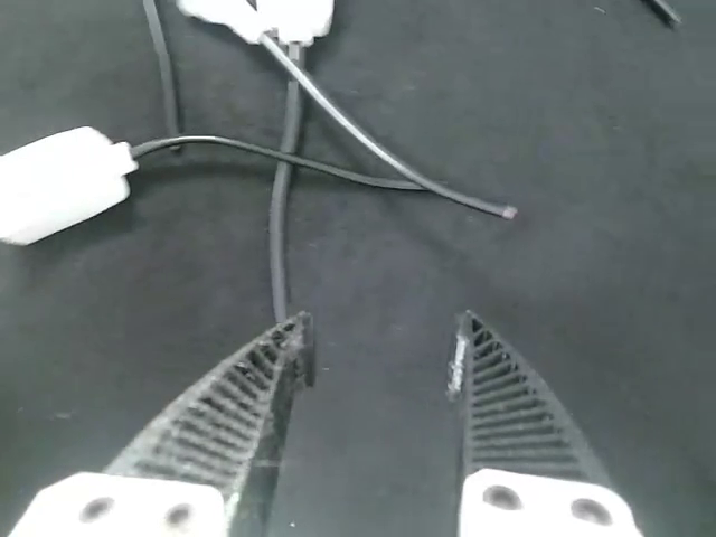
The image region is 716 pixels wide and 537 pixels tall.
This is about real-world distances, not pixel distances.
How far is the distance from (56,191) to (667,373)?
0.250m

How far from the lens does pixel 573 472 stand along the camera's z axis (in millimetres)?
82

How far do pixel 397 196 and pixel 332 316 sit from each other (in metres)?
0.057

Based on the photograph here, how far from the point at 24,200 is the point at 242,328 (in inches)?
3.60

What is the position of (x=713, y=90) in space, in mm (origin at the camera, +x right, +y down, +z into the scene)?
(161, -76, 225)

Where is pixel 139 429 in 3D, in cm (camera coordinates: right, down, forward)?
(-8.3, 6.6, 19.9)

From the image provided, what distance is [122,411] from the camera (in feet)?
0.655

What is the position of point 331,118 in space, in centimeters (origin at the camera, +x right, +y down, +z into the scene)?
(-0.8, -6.1, 21.7)

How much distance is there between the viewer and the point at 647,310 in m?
0.213

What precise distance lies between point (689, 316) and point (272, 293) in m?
0.175

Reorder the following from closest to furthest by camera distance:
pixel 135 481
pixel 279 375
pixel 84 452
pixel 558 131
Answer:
pixel 135 481
pixel 279 375
pixel 84 452
pixel 558 131

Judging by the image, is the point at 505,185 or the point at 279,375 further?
the point at 505,185

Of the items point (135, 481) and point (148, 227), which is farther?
point (148, 227)

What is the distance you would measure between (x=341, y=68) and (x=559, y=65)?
0.096 meters

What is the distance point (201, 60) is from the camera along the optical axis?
0.217 metres

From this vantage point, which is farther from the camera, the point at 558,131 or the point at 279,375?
the point at 558,131

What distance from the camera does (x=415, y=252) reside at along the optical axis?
0.212 meters

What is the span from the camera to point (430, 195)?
8.45 inches

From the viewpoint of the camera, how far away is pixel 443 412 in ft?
0.672

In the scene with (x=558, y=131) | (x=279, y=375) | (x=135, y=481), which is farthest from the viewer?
(x=558, y=131)

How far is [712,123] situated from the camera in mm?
224

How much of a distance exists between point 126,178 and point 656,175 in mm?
224

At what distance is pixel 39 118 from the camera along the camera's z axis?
211 millimetres
